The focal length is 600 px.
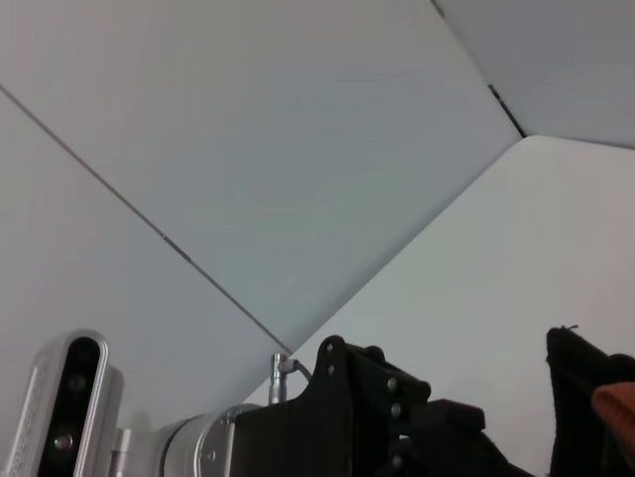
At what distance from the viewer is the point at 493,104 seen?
29.23 inches

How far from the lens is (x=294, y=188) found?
2.267 feet

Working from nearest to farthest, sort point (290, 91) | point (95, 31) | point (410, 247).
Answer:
point (95, 31) < point (290, 91) < point (410, 247)

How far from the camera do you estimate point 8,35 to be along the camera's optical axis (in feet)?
1.834

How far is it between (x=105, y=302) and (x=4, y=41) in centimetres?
27.7

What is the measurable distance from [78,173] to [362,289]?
350mm

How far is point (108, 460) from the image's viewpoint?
0.854 feet

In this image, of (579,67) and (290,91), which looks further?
(290,91)

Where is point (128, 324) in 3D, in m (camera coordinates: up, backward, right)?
(-0.094, -0.676, -0.219)

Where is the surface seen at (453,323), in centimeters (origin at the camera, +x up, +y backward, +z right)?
(-8.2, -59.1, 12.7)

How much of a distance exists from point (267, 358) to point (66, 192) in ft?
0.991

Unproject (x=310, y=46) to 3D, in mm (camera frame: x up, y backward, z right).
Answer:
(209, -650, -15)

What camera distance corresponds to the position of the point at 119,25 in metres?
0.586

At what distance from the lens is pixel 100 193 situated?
62.6 centimetres

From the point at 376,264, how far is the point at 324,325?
100mm

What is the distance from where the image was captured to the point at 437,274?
66.7 centimetres

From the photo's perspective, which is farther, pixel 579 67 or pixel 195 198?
pixel 195 198

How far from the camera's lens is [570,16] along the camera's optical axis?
1.738 feet

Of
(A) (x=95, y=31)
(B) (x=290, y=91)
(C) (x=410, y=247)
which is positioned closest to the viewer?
(A) (x=95, y=31)

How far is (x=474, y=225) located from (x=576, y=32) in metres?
0.231

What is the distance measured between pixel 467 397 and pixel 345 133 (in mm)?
327

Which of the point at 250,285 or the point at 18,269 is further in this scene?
the point at 250,285

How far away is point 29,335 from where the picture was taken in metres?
0.646
